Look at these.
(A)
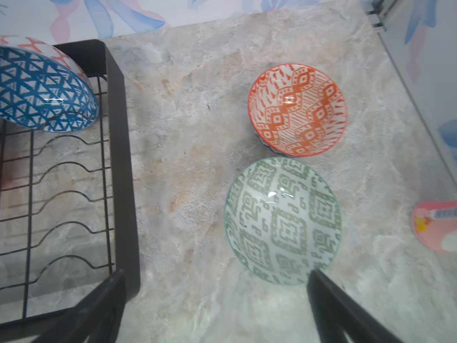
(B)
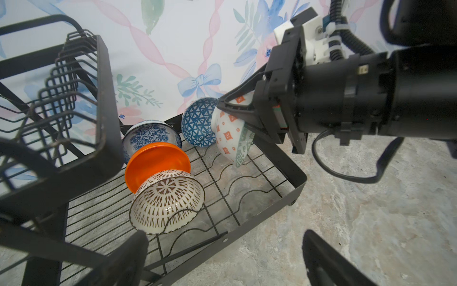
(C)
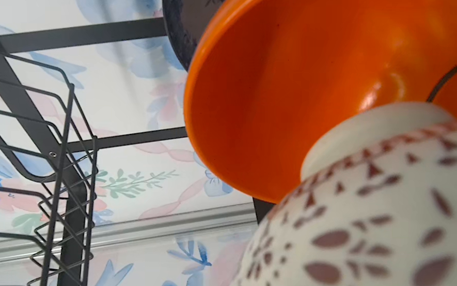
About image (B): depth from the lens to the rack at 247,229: 25.3 cm
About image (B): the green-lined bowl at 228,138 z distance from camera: 19.8 cm
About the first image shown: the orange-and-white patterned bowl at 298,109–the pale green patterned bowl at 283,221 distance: 15.0 cm
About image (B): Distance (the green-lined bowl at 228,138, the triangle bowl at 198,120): 23.0 cm
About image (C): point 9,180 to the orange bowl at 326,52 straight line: 53.3 cm
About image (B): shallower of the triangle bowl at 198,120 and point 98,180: point 98,180
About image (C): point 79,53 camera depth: 38.5 cm
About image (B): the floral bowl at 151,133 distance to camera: 36.7 cm
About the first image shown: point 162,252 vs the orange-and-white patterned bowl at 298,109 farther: the orange-and-white patterned bowl at 298,109
